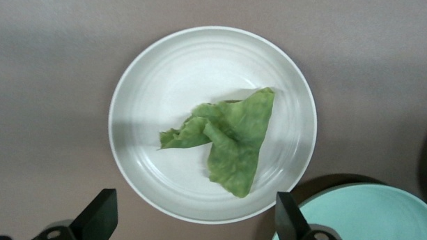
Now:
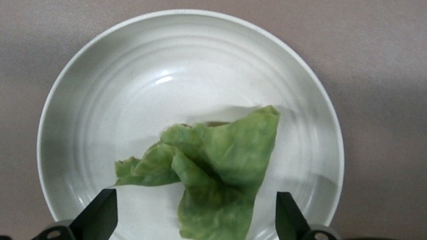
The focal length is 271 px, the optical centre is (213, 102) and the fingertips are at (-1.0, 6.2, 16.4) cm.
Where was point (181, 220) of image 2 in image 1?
[210, 168]
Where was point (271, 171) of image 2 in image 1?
[269, 131]
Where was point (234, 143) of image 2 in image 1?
[246, 113]
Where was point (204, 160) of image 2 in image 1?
[223, 126]
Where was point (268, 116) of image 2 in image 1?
[267, 94]
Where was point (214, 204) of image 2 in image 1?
[233, 155]
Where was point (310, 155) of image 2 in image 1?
[295, 119]
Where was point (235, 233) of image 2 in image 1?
[246, 174]
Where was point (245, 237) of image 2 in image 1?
[253, 177]
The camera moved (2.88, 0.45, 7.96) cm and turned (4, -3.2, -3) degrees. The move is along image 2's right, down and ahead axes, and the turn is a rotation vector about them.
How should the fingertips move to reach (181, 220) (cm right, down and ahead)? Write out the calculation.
Same point in image 1: (210, 168)
Lens distortion: small
Without the rotation = (210, 168) rotated by (-4, 3.2, 3) degrees = (221, 189)
Shift in x = 221 - 181 = 40 px
Pixels from centre = 221 - 213 = 8 px
Depth = (focal length * move right - pixels from centre * move ahead) / shift = (271 * 2.88 - 8 * 7.96) / 40 = (780.48 - 63.68) / 40 = 716.8 / 40 = 17.9 cm
Right of the camera = (x - centre x) * depth / focal length = (181 - 213) * 17.9 / 271 = -2.1 cm
Down from the camera = (y - centre y) * depth / focal length = (220 - 102) * 17.9 / 271 = 7.8 cm
From the fingertips = (right, down, depth) - fingertips = (-2.1, 7.8, 17.9) - (-1.0, 6.2, 16.4) = (-1.1, 1.6, 1.5) cm
If I closed now, would that point be between the fingertips? maybe
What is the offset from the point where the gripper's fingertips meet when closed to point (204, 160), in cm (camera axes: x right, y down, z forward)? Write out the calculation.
Same point in image 1: (223, 126)
Lens distortion: small
Without the rotation = (223, 126) rotated by (-4, 3.2, 3) degrees = (237, 146)
Shift in x = 237 - 204 = 33 px
Pixels from centre = 237 - 213 = 24 px
Depth = (focal length * move right - pixels from centre * move ahead) / shift = (271 * 2.88 - 24 * 7.96) / 33 = (780.48 - 191.04) / 33 = 589.44 / 33 = 17.9 cm
Right of the camera = (x - centre x) * depth / focal length = (204 - 213) * 17.9 / 271 = -0.6 cm
Down from the camera = (y - centre y) * depth / focal length = (160 - 102) * 17.9 / 271 = 3.8 cm
From the fingertips = (right, down, depth) - fingertips = (-0.6, 3.8, 17.9) - (-1.0, 6.2, 16.4) = (0.4, -2.4, 1.5) cm
If I closed now, would that point be between the fingertips? no
